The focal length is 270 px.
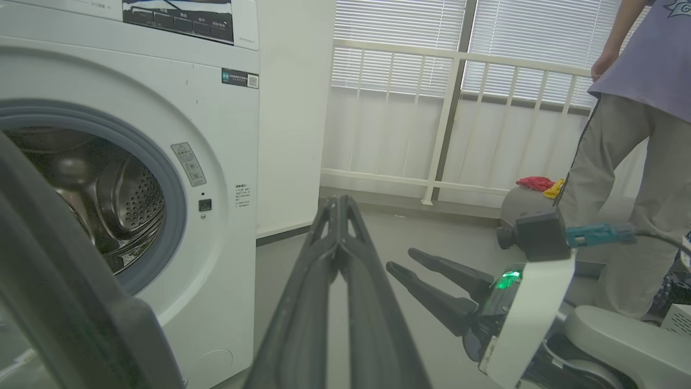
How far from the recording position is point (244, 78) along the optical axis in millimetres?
468

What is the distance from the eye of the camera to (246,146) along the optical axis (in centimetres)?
50.2

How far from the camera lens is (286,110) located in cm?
120.2

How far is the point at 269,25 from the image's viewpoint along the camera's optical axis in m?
1.041

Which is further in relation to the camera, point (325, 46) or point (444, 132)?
point (444, 132)

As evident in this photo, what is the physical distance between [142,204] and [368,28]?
186.4cm

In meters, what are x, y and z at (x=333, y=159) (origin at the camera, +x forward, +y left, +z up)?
(2.113, 0.086, 0.219)

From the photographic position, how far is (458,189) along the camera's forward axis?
214.2cm

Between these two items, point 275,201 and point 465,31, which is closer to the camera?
point 275,201

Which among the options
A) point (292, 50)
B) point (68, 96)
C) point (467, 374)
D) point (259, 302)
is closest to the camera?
point (68, 96)

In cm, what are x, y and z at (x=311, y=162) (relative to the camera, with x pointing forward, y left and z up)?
(138.9, 17.2, 12.4)

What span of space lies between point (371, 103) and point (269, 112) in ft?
3.371

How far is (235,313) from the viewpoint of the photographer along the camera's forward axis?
0.600 metres

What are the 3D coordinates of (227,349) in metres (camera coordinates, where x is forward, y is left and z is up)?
(0.616, 0.277, -0.385)

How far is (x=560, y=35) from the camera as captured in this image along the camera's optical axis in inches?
68.15

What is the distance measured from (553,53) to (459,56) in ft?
2.139

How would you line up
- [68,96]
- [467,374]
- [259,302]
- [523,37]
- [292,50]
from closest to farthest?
[68,96], [467,374], [259,302], [292,50], [523,37]

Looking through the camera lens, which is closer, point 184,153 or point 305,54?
point 184,153

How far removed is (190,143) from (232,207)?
0.139 meters

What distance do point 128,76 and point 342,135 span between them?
1735 millimetres

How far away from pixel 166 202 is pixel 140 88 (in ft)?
0.613

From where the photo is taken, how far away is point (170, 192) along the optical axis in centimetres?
45.5

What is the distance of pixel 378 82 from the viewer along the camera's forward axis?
1927 millimetres
